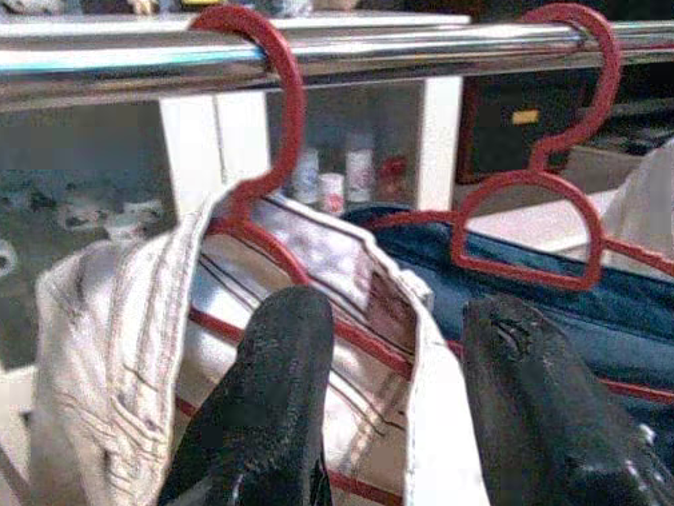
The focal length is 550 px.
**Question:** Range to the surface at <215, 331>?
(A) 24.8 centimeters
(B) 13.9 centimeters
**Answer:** A

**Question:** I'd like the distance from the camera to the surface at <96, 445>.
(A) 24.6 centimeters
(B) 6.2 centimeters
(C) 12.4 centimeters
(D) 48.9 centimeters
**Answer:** A

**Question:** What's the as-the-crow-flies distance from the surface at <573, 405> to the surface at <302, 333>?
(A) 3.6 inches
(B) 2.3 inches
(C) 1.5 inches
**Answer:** C

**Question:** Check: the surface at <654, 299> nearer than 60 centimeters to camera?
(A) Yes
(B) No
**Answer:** A

